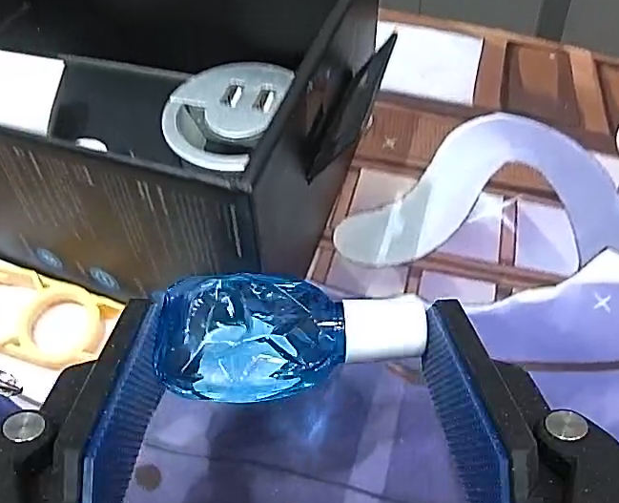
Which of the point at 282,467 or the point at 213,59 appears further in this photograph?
the point at 213,59

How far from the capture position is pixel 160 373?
4.55 inches

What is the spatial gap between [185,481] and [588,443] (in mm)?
109

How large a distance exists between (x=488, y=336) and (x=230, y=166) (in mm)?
100

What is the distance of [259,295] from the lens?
12.1cm

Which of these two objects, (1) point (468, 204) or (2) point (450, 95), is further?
(2) point (450, 95)

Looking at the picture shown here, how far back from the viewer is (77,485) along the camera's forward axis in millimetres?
72

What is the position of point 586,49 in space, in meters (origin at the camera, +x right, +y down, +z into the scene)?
(0.146, -0.101, 0.269)

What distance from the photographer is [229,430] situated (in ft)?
0.514

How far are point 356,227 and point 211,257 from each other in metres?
0.076

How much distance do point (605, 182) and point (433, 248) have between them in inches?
3.20

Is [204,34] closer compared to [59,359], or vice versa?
[59,359]

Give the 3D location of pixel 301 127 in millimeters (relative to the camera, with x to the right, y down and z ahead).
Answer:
(-2, -29, 138)

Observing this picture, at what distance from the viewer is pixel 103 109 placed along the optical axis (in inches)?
9.28

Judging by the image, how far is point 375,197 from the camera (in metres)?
0.207

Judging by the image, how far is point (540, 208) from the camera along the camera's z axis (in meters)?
0.203

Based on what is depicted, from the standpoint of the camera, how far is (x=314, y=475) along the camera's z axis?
149 mm
